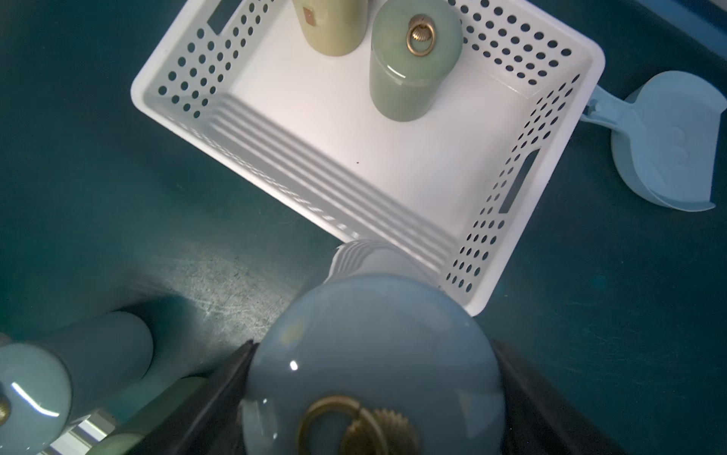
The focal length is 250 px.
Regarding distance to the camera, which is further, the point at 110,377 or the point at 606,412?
the point at 606,412

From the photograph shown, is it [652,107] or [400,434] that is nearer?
[400,434]

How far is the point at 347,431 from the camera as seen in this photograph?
66 millimetres

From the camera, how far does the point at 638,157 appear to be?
29.3 centimetres

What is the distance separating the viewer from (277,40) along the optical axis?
0.301m

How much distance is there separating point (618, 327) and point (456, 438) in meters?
0.360

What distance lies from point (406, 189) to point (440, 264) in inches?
3.51

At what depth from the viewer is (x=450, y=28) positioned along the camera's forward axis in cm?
21.4

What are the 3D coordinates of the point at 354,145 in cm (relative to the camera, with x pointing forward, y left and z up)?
(29.8, 0.9, 7.8)

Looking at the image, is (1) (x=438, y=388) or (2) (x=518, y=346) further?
(2) (x=518, y=346)

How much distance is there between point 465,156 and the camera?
0.989 feet

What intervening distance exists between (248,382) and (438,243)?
25.2 centimetres

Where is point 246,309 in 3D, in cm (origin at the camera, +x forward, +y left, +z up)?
(28.6, 13.1, -9.7)

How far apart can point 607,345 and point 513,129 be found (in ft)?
0.848

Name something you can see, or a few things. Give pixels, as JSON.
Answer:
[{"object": "pale blue-grey tea canister", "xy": [373, 334]}]

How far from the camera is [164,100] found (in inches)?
8.92

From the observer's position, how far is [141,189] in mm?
290

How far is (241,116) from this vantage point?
0.295 meters
